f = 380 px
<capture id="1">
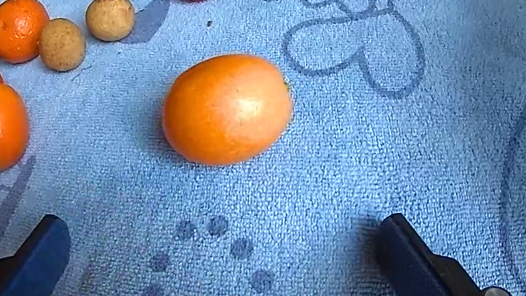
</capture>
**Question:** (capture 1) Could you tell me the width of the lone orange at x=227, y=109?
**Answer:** 4.4 cm

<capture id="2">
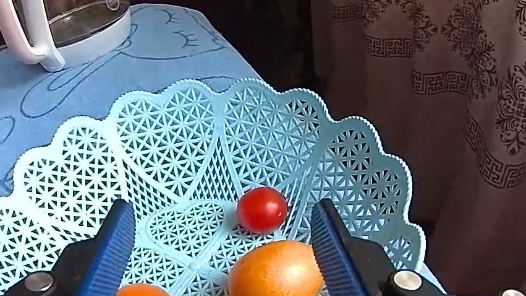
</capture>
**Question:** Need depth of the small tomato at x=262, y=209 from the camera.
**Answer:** 19.9 cm

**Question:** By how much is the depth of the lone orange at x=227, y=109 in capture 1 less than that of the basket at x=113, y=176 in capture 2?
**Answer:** 12.2 cm

